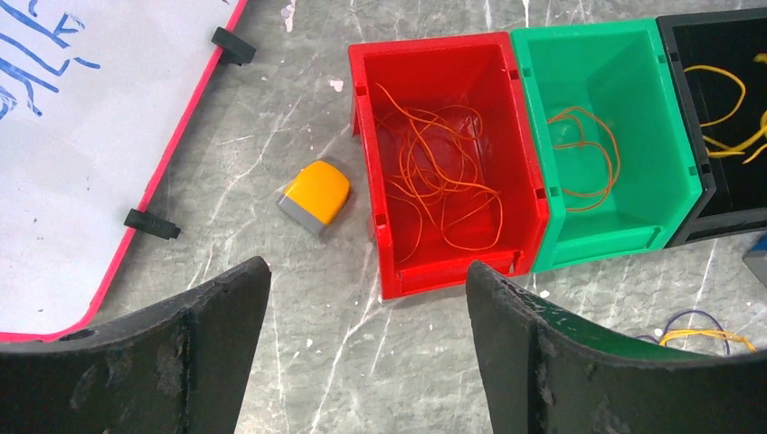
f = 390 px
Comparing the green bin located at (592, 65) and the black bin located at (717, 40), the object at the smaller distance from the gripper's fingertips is the green bin.
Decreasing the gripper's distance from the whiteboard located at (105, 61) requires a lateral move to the left.
